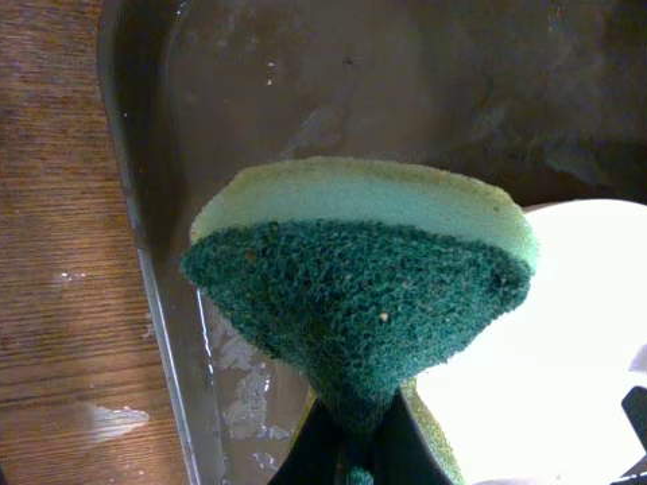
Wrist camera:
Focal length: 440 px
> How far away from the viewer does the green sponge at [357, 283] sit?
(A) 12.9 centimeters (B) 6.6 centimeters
B
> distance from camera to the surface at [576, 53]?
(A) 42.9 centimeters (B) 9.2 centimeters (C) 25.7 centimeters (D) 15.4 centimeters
D
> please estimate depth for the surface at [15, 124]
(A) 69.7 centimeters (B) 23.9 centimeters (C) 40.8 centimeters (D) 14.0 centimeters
D
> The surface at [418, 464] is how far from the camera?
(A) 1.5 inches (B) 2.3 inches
B
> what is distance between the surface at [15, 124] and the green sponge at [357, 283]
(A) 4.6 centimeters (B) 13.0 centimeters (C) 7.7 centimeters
B
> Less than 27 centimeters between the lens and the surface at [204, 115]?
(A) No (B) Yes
B
